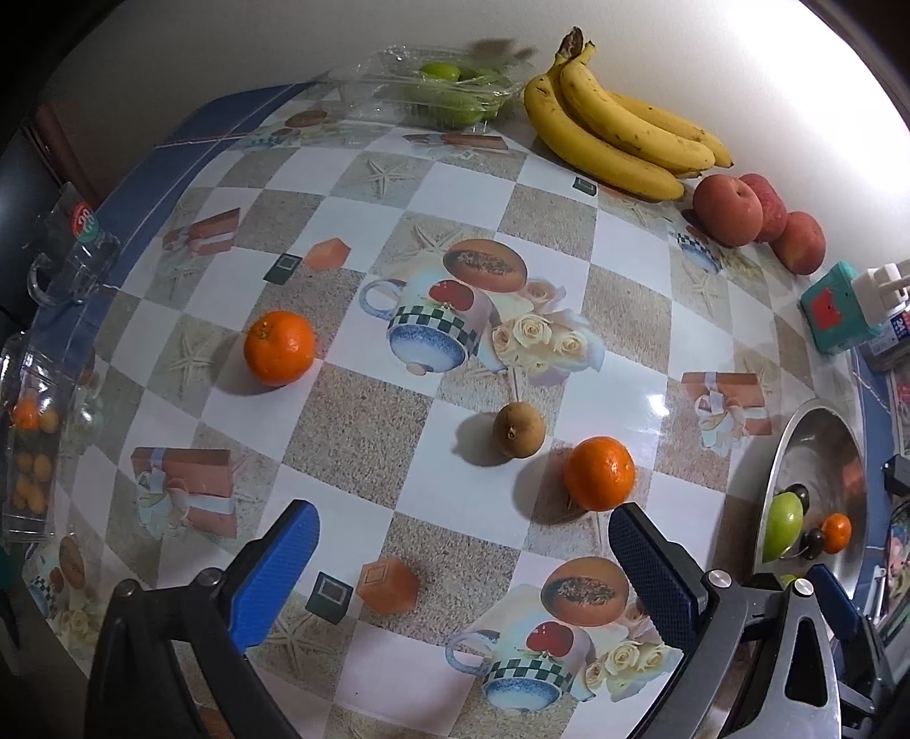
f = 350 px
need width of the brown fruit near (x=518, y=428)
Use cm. 2.6 centimeters
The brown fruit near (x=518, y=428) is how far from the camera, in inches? 6.2 inches
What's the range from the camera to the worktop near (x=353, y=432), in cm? 17.4 centimeters
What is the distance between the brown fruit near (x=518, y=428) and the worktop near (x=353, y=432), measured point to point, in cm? 8.3 centimeters
